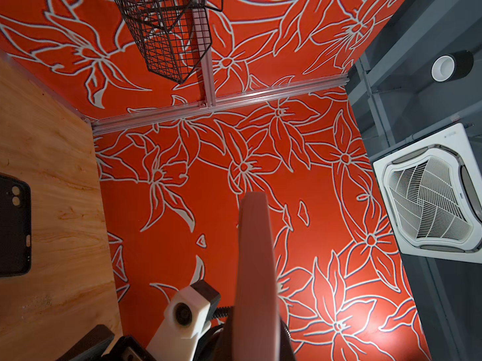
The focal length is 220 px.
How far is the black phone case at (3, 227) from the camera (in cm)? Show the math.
True span ≈ 15.3 cm
Edge pixels: (3, 174), (3, 277)
Span in pixels = 277 − 174 = 103 px
Depth = focal length × true span ÷ span in pixels = 220 × 15.3 ÷ 103 = 32.7 cm
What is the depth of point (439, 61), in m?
1.51
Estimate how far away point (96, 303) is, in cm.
52.9
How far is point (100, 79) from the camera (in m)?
0.58
